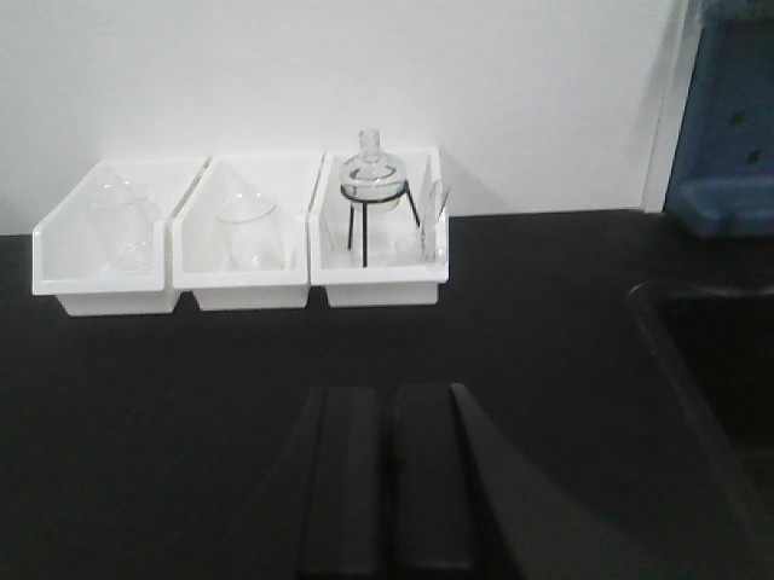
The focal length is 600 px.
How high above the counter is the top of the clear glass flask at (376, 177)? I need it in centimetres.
18.3

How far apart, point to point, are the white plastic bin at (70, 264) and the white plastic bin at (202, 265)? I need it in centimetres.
16.7

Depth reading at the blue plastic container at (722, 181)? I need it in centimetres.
80.4

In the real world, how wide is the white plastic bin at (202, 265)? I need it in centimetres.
15.2

